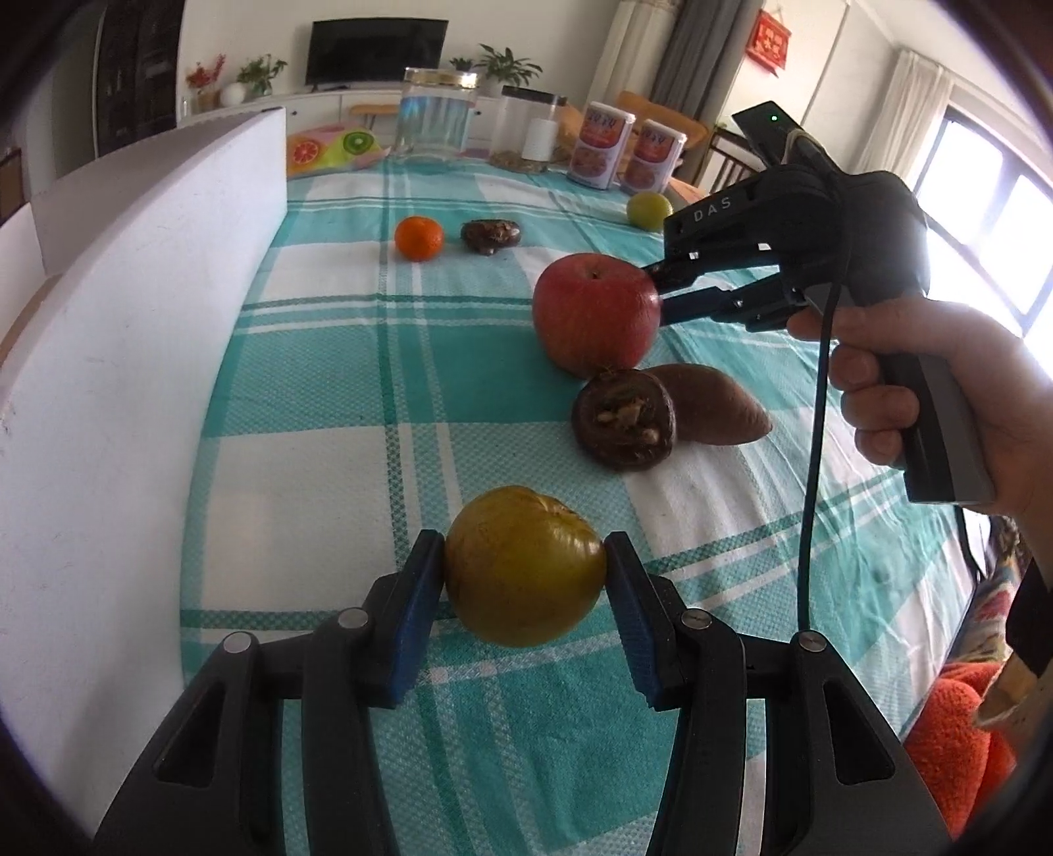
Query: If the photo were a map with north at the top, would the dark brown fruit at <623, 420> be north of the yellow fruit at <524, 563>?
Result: Yes.
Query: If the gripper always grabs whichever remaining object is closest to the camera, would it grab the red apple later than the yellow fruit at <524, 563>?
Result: Yes.
